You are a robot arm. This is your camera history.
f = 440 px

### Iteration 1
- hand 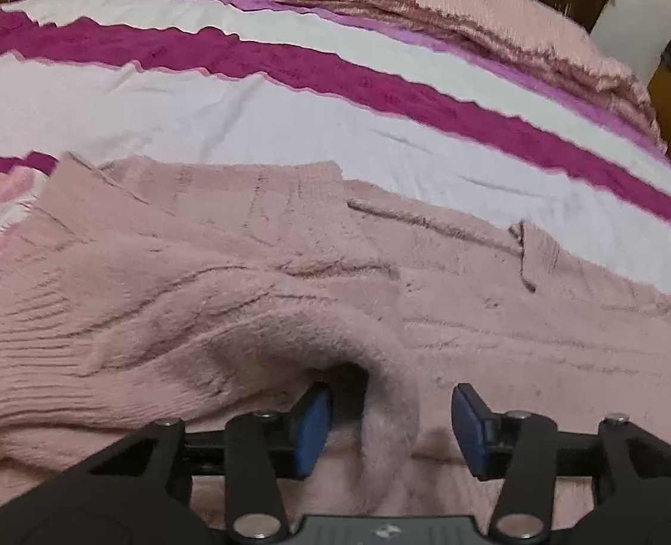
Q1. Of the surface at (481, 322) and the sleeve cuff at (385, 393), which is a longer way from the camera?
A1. surface at (481, 322)


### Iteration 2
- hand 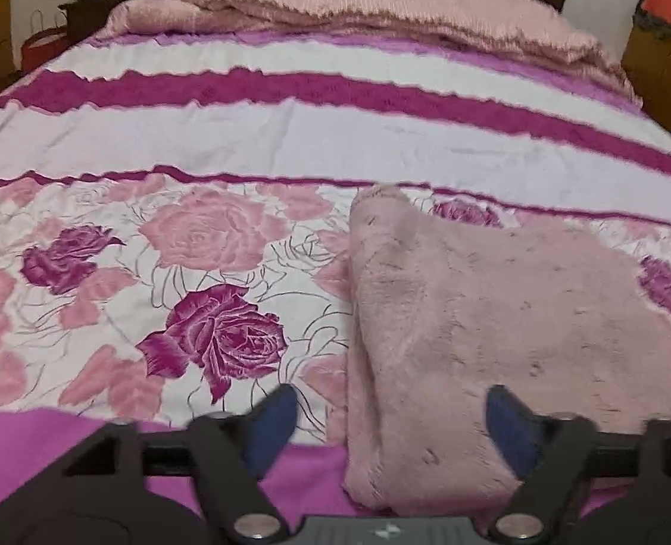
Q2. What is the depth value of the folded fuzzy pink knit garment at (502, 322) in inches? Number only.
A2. 10.3

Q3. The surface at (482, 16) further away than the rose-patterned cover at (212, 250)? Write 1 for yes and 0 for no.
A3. 1

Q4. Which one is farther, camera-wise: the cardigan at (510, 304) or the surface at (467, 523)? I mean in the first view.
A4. cardigan at (510, 304)

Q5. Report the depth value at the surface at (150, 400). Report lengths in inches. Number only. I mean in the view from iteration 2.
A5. 9.0

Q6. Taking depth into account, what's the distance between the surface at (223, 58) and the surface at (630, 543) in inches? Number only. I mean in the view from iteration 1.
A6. 21.2

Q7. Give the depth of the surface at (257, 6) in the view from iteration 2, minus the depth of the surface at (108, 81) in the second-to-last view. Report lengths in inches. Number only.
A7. 25.5

